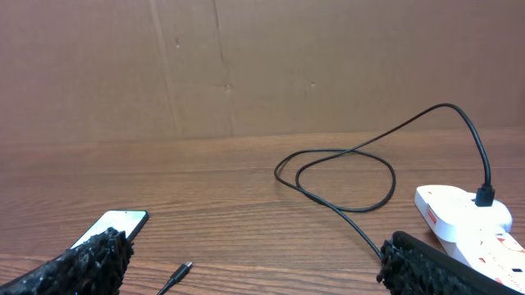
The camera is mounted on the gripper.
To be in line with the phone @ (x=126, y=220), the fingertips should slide 19.8 centimeters left.
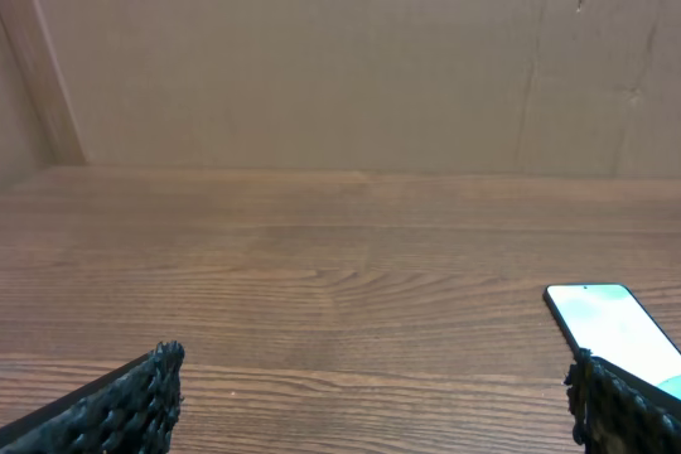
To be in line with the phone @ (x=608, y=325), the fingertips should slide 18.3 centimeters right.
